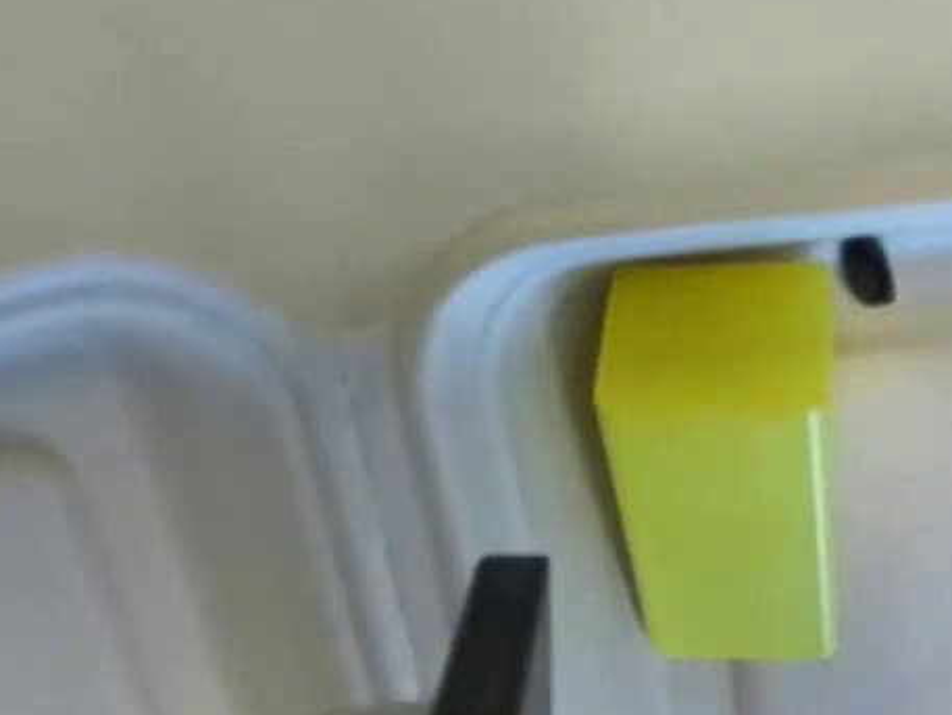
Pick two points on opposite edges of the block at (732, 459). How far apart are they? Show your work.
Actual size ≈ 2.9 cm
Edges: (605, 461), (830, 459)
Size in pixels = √((830 − 605)² + (461 − 459)²) = 225 px
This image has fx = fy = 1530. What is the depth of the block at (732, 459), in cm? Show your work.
Depth = focal length × actual size ÷ size in pixels = 1530 × 2.9 ÷ 225 = 19.7 cm
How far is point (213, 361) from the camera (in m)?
0.191
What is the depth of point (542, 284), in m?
0.192
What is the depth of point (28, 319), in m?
0.176
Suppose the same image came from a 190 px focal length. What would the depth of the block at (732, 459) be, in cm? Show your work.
Depth = focal length × actual size ÷ size in pixels = 190 × 2.9 ÷ 225 = 2.4 cm
